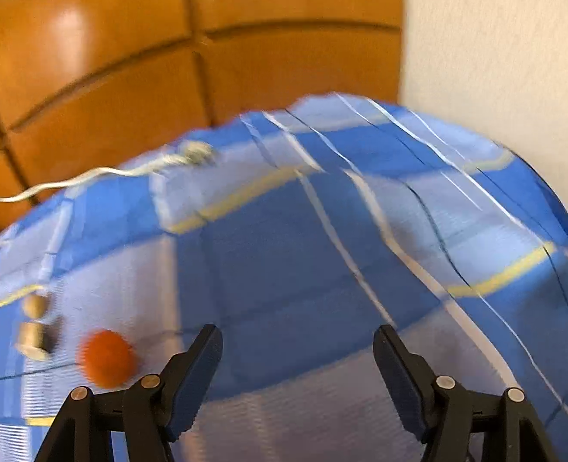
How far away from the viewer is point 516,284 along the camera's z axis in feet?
0.475

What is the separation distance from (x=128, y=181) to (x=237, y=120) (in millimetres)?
220

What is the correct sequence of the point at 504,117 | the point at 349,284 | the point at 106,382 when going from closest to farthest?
the point at 106,382 → the point at 349,284 → the point at 504,117

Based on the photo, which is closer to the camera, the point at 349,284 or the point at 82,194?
the point at 349,284

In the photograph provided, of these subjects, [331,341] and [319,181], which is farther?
[319,181]

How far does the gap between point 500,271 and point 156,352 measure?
25.8 centimetres

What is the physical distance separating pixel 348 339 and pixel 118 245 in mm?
225

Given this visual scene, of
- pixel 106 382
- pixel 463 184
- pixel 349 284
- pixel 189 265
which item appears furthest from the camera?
pixel 463 184

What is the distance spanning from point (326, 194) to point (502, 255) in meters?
0.158

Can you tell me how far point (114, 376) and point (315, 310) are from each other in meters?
0.133

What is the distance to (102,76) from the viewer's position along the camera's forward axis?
28.6 cm

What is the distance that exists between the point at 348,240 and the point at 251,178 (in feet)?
0.335

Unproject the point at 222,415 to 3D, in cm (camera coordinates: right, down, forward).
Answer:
(-3.5, 9.8, 11.5)

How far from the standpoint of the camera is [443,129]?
13.33 inches

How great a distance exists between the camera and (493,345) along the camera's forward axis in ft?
0.345

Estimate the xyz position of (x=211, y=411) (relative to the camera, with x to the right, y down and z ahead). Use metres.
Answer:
(-0.041, 0.097, 0.117)

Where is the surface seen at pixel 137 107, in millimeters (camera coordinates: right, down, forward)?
(-233, -200, 343)

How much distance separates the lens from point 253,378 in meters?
0.131

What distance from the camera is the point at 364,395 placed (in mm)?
117

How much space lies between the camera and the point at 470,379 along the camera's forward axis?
0.334 ft

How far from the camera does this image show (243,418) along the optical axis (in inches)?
4.46

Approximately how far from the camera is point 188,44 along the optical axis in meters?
0.312

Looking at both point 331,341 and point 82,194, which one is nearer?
point 331,341
